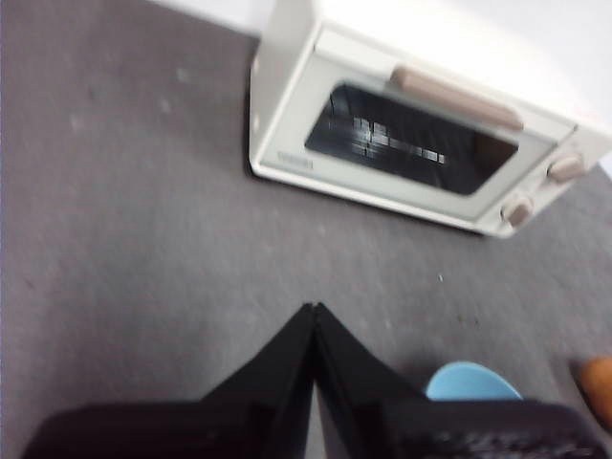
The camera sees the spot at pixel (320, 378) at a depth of 11.1 cm.
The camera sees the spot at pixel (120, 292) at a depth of 33.8 cm.
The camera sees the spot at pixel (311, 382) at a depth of 11.8 cm.
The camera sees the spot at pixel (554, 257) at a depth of 64.5 cm.
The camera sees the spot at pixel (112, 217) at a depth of 37.5 cm.
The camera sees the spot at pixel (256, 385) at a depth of 8.4 cm.
